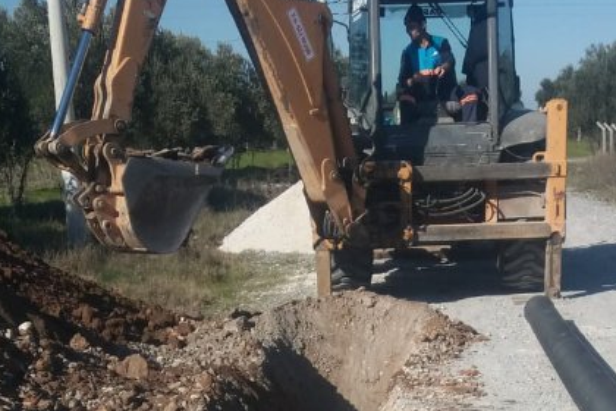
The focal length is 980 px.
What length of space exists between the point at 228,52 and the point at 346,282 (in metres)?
25.0

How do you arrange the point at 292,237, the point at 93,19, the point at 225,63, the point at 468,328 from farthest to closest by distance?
the point at 225,63 > the point at 292,237 > the point at 468,328 > the point at 93,19

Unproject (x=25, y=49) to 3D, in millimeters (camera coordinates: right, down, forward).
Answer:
(-6560, -3648, 23188)

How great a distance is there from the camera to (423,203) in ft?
31.8

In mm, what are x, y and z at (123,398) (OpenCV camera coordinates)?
(-1152, 1208, 6357)

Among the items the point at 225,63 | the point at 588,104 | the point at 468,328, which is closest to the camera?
the point at 468,328

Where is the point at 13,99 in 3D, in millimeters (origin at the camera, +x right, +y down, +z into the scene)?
(-4884, -1780, 16642)

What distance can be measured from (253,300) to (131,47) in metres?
5.08

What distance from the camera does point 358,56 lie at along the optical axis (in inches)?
406

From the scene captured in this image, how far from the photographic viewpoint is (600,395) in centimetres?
577

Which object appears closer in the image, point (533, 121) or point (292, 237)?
point (533, 121)

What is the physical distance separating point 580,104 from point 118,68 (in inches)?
2059

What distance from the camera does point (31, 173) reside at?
94.6 feet

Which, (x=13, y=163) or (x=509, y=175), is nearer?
(x=509, y=175)

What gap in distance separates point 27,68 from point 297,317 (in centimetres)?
1462

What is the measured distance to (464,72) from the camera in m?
10.1

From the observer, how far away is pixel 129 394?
6449 millimetres

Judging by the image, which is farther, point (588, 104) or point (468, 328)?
point (588, 104)

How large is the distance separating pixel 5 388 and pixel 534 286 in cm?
584

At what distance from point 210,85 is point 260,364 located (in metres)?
22.3

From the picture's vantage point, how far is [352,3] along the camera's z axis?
1068cm

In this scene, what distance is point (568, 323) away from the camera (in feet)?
26.3

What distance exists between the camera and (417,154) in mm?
9794
